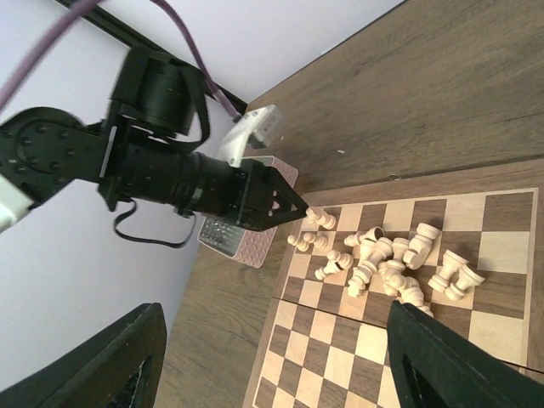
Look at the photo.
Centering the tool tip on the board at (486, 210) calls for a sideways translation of 0.163 m to the right.
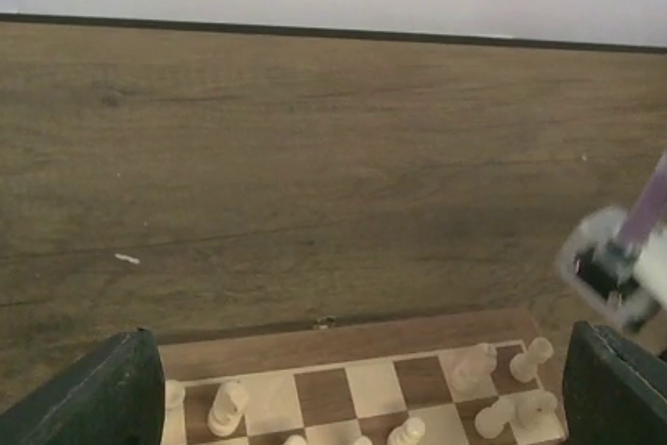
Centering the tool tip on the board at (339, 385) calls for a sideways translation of 0.013 m to the left.
